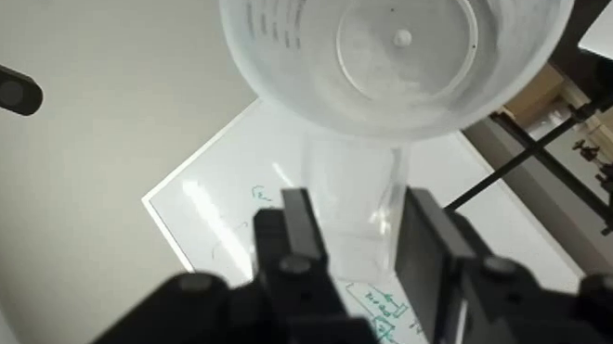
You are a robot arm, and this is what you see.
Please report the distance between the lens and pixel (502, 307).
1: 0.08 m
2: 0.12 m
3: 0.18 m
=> 2
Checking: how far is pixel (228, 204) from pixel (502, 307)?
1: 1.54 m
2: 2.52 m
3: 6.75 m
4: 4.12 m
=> 2
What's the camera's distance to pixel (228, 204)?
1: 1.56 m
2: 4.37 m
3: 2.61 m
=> 3
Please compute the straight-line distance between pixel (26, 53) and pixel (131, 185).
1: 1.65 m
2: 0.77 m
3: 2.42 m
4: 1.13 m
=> 2
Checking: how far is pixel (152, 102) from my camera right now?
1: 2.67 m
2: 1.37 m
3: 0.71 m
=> 1
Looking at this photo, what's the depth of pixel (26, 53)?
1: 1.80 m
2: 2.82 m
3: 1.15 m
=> 2
